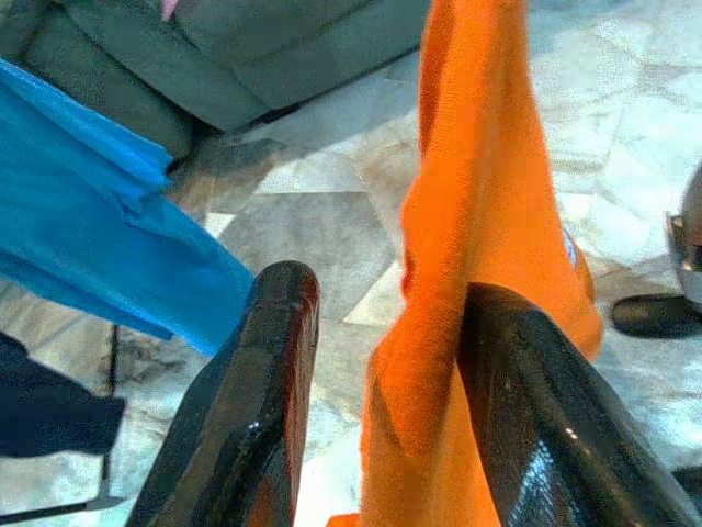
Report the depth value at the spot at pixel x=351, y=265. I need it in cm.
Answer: The depth is 89.5 centimeters.
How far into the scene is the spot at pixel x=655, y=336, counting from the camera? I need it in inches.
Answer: Its depth is about 24.8 inches.
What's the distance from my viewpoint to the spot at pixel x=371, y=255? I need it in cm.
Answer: The spot at pixel x=371, y=255 sits about 88.7 centimeters away.
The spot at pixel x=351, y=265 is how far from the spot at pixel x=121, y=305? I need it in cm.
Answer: About 42.1 centimeters, straight-line.
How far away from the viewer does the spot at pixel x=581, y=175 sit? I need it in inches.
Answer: Depth: 31.0 inches.
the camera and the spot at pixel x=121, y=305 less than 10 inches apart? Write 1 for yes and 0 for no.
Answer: 0
